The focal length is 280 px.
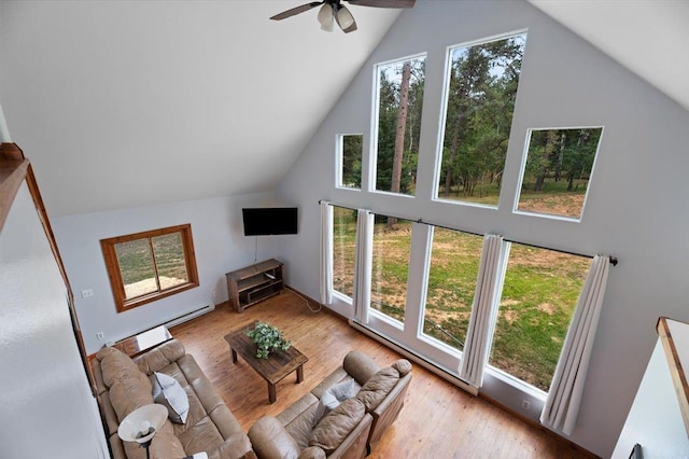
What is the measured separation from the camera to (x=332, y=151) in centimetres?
484

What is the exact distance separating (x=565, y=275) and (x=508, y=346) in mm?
1168

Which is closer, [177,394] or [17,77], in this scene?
[17,77]

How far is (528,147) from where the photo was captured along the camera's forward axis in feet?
9.73

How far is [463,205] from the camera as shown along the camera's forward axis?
348 cm

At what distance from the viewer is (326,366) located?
14.0 ft

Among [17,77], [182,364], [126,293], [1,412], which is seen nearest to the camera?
[1,412]

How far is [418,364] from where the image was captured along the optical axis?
14.0ft

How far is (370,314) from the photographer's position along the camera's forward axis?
4859 mm

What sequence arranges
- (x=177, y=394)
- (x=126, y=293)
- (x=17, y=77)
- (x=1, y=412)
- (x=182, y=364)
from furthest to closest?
(x=126, y=293)
(x=182, y=364)
(x=177, y=394)
(x=17, y=77)
(x=1, y=412)

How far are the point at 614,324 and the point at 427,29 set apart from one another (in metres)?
3.73

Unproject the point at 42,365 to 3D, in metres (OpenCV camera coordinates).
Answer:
(-0.80, 0.36, 0.75)

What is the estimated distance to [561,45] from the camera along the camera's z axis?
261 centimetres

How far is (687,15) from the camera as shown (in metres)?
1.26

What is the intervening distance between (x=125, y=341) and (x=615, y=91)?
634 cm

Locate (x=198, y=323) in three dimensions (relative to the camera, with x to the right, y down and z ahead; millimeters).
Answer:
(-2709, 1750, 5258)

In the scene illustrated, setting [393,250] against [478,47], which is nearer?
[478,47]

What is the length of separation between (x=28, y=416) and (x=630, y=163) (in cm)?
376

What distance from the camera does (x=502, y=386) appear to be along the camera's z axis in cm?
354

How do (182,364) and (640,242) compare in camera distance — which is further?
(182,364)

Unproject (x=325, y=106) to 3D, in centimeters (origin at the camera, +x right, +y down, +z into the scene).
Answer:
(-30, -194, 446)

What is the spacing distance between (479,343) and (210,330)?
440cm

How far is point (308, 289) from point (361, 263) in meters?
1.87
